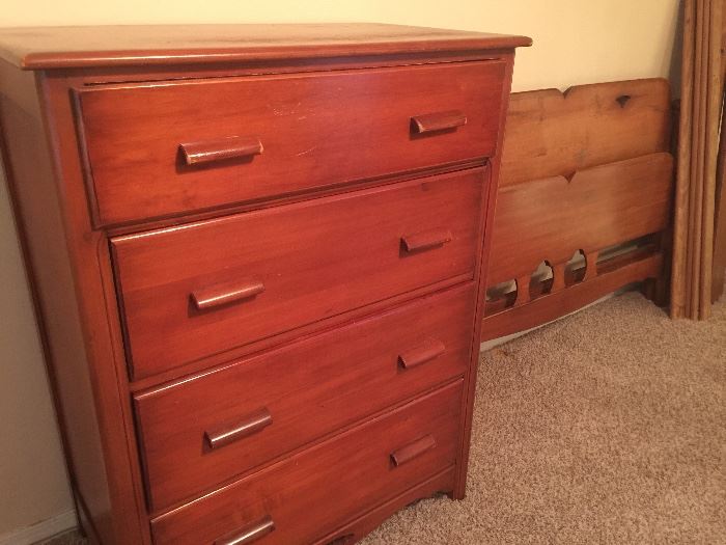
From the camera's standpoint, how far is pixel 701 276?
7.50ft

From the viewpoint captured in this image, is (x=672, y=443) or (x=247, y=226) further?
(x=672, y=443)

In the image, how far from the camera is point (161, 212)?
79 centimetres

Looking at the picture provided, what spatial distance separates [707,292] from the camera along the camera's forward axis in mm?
2309

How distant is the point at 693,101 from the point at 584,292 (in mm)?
731

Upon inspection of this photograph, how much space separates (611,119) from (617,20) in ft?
1.04

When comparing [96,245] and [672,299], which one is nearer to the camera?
[96,245]

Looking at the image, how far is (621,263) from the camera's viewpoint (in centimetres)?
229

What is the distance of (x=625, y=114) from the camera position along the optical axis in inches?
80.0

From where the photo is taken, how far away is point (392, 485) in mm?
1332

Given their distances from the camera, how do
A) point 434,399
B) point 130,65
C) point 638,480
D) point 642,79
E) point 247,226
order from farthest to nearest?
point 642,79, point 638,480, point 434,399, point 247,226, point 130,65

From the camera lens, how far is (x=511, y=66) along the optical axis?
3.54ft

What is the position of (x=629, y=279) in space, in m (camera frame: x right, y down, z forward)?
(0.98, 0.03, 2.31)

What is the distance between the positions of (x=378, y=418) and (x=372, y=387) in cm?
8

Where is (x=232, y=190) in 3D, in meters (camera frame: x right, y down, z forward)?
(-0.17, -0.11, 0.84)

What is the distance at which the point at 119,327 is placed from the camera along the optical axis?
831 mm

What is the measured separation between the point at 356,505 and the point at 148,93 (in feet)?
2.97

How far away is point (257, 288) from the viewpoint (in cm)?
92

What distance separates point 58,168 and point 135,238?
121 mm

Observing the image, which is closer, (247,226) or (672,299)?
(247,226)

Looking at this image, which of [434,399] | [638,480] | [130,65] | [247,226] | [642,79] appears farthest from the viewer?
[642,79]

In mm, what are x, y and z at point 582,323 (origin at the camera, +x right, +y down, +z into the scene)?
(801, 186, 2291)

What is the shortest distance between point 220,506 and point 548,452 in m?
0.95
